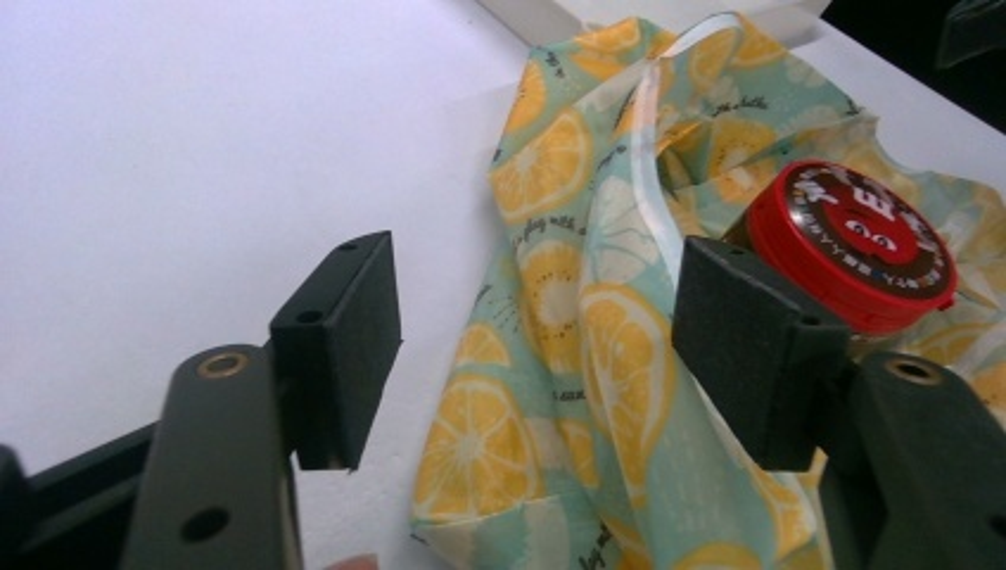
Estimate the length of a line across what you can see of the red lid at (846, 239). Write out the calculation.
Real size ≈ 6.2 cm
Opposite edges: (773, 183), (938, 310)
Size in the image = √((938 - 773)² + (310 - 183)²) = 208 px
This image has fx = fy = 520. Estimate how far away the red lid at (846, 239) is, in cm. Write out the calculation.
Depth = focal length × real size / size in the image = 520 × 6.2 / 208 = 15.5 cm
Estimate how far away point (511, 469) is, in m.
0.15
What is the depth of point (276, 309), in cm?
18.4
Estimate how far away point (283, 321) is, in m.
0.07
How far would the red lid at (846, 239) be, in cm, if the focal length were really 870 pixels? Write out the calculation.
Depth = focal length × real size / size in the image = 870 × 6.2 / 208 = 25.9 cm
